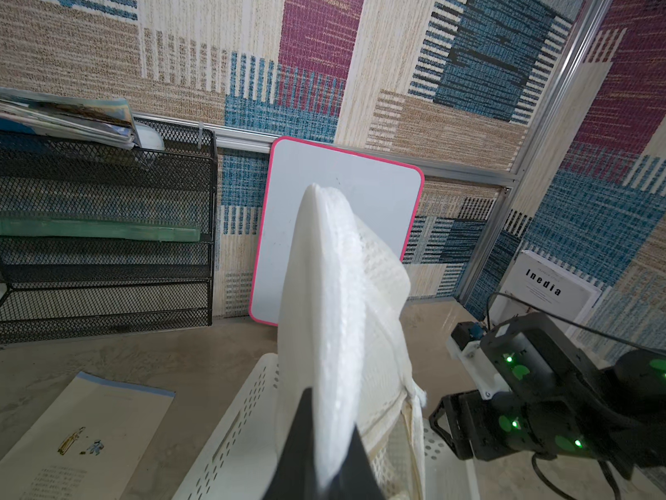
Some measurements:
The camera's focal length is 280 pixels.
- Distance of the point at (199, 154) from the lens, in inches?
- About 17.0 inches.
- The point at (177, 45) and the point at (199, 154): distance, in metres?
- approx 0.140 metres
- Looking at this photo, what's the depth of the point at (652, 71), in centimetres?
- The camera is 56.5 centimetres from the point at (652, 71).
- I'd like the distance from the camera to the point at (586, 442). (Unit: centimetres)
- Close to 24.9 centimetres.
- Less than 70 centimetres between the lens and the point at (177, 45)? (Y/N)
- Y.
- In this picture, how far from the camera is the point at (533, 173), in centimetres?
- It's 76.3 centimetres away.
